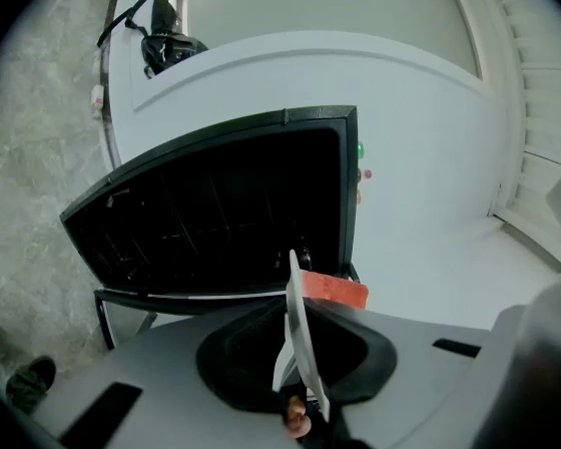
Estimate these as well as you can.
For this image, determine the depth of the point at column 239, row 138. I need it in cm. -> 21.1
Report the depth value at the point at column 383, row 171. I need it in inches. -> 19.1
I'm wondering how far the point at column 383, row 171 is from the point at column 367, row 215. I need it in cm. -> 19.0
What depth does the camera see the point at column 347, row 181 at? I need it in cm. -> 24.4
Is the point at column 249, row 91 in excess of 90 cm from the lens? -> No.
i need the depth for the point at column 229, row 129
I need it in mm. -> 203
